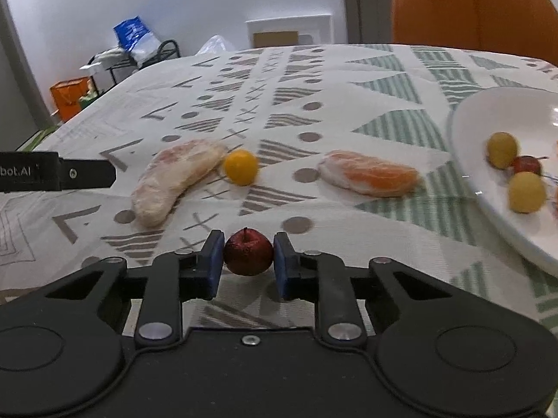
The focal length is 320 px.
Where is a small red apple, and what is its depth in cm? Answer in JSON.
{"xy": [247, 253], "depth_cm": 12.1}
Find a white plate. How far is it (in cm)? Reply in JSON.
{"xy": [478, 116], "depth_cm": 19.6}
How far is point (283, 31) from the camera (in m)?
1.60
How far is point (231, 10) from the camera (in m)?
1.64
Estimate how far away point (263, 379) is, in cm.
4.5
